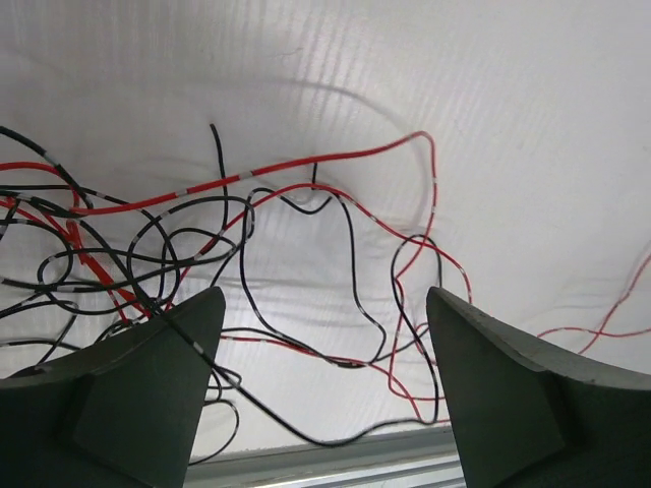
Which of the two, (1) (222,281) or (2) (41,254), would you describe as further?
(1) (222,281)

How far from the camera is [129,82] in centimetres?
12.6

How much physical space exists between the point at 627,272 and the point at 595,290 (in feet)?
0.084

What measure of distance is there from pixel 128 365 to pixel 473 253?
181mm

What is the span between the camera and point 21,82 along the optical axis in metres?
0.119

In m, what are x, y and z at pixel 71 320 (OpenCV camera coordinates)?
(-0.100, 0.026, 0.164)

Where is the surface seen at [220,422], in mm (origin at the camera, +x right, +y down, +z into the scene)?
(-53, 93, 225)

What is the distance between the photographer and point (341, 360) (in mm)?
226

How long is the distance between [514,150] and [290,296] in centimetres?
12.7

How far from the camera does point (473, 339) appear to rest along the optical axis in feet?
0.316

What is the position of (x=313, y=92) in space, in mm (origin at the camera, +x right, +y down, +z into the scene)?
(0, -61, 144)

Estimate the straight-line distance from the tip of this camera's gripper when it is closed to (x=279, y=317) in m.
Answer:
0.050

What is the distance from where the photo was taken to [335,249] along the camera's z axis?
7.23 inches

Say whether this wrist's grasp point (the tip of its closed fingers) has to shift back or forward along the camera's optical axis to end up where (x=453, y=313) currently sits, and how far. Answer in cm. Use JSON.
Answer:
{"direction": "back", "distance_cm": 3.7}

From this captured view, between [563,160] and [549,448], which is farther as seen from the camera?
[563,160]

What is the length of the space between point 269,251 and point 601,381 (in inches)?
5.19

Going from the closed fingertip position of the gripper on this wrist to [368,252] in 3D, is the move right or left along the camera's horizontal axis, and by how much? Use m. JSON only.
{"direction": "right", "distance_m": 0.027}

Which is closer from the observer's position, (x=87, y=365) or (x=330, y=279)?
(x=87, y=365)

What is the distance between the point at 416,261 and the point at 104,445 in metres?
0.162

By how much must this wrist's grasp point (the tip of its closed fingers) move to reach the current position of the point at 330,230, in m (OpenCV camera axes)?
(0.008, -0.029, 0.027)

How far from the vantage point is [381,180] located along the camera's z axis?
171mm

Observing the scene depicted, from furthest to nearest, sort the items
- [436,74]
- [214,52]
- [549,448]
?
[436,74]
[214,52]
[549,448]

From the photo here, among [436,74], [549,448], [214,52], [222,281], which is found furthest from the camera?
[222,281]

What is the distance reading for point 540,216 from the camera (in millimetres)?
210

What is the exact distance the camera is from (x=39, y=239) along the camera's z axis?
143 millimetres

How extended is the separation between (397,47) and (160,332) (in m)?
0.127

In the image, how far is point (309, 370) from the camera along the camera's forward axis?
22.3 cm
